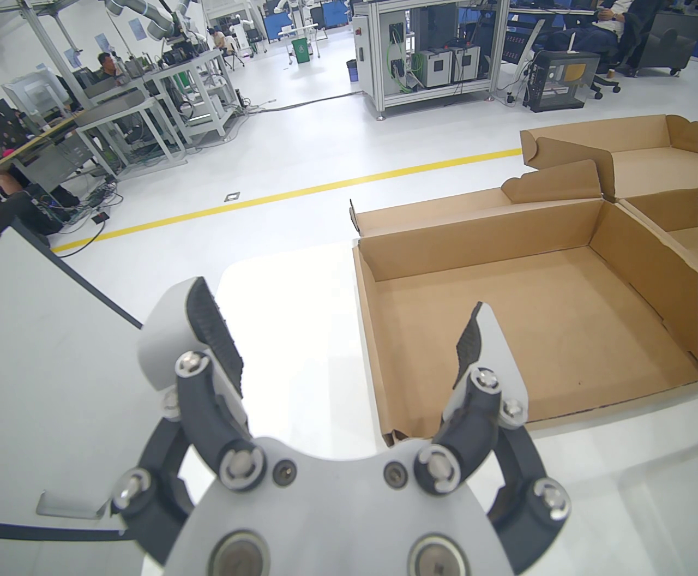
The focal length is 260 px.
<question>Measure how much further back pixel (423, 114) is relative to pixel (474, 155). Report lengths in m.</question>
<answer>0.65</answer>
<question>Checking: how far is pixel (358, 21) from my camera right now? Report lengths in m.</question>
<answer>2.30</answer>
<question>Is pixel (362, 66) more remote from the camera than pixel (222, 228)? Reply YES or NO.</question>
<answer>YES</answer>
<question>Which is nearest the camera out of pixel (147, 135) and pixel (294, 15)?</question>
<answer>pixel (147, 135)</answer>
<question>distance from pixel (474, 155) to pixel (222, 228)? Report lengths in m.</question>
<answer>1.99</answer>
